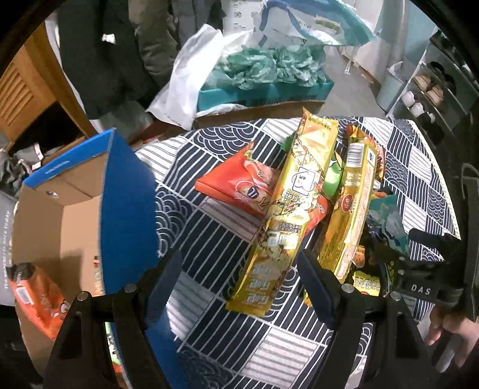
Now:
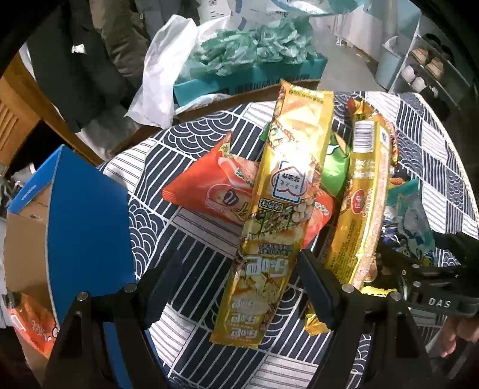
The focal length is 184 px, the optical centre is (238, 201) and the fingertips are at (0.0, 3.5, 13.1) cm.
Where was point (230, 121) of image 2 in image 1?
[251, 131]
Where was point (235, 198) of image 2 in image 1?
[256, 193]
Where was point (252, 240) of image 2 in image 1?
[274, 219]
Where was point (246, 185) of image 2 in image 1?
[265, 184]
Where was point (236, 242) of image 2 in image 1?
[253, 229]
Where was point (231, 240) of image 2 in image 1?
[248, 227]
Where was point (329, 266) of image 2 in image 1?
[323, 251]
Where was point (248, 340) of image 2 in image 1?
[260, 306]
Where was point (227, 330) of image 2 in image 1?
[244, 296]
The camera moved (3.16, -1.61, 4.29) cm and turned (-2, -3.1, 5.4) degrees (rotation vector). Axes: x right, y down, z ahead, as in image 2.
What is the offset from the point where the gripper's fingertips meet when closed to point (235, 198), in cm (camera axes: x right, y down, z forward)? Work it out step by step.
Same point in image 1: (256, 193)
Lens distortion: small
Without the rotation = (256, 193) rotated by (2, 3.1, -5.4) degrees = (265, 184)
Parallax in x = 265 - 235 = 30 px
Pixels from centre = 265 - 238 = 27 px
Depth = (focal length * move right - pixels from centre * move ahead) / parallax = (184 * 3.16 - 27 * 4.29) / 30 = (581.44 - 115.83) / 30 = 465.61 / 30 = 15.5 cm
Right of the camera = (x - centre x) * depth / focal length = (235 - 238) * 15.5 / 184 = -0.3 cm
Down from the camera = (y - centre y) * depth / focal length = (198 - 201) * 15.5 / 184 = -0.3 cm
From the fingertips = (right, down, depth) - fingertips = (-0.3, -0.3, 15.5) - (0.0, 3.5, 13.1) = (-0.3, -3.8, 2.4) cm
Between the fingers? no
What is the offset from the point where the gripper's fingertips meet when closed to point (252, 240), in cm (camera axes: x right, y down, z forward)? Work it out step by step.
Same point in image 1: (274, 219)
Lens distortion: small
Without the rotation = (274, 219) rotated by (2, 3.1, -5.4) degrees = (286, 209)
Parallax in x = 286 - 252 = 34 px
Pixels from centre = 286 - 238 = 48 px
Depth = (focal length * move right - pixels from centre * move ahead) / parallax = (184 * 3.16 - 48 * 4.29) / 34 = (581.44 - 205.92) / 34 = 375.52 / 34 = 11.0 cm
Right of the camera = (x - centre x) * depth / focal length = (252 - 238) * 11.0 / 184 = 0.8 cm
Down from the camera = (y - centre y) * depth / focal length = (240 - 201) * 11.0 / 184 = 2.3 cm
From the fingertips = (right, down, depth) - fingertips = (0.8, 2.3, 11.0) - (0.0, 3.5, 13.1) = (0.8, -1.2, -2.1) cm
Between the fingers? maybe
